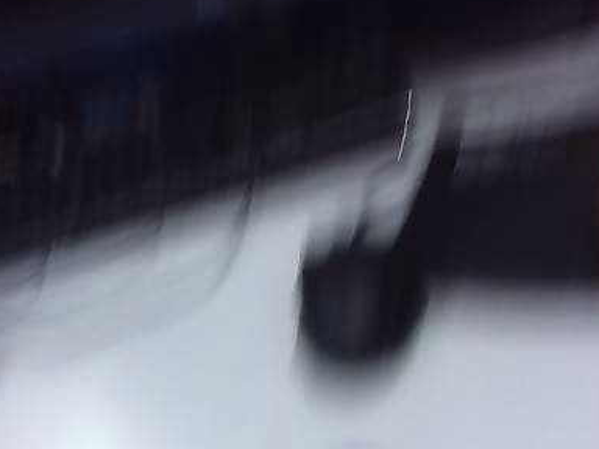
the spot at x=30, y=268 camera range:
55 cm
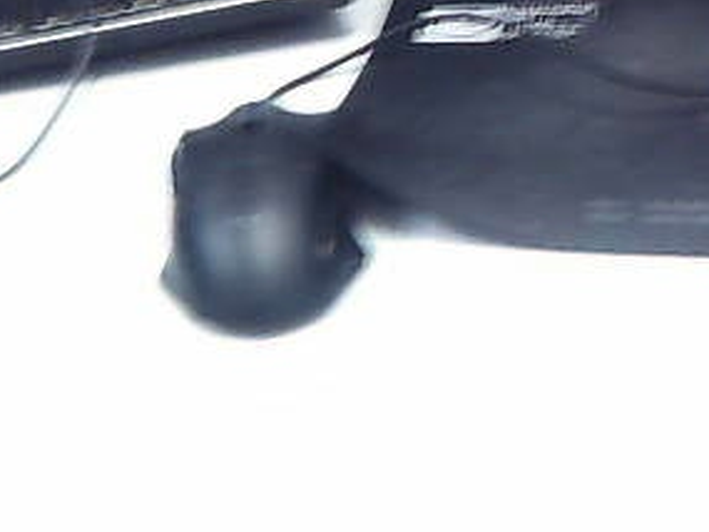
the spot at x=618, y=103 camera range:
43 cm
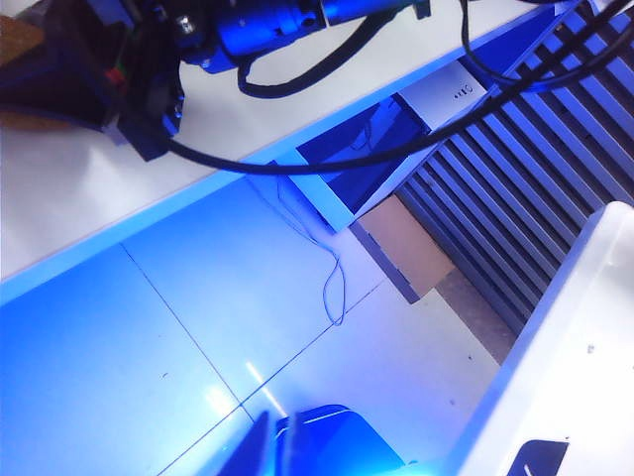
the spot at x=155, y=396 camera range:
87 cm
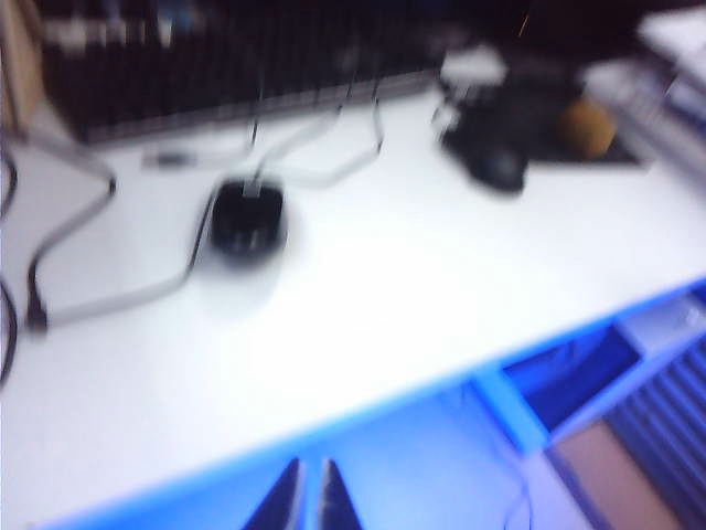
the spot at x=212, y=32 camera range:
51 cm
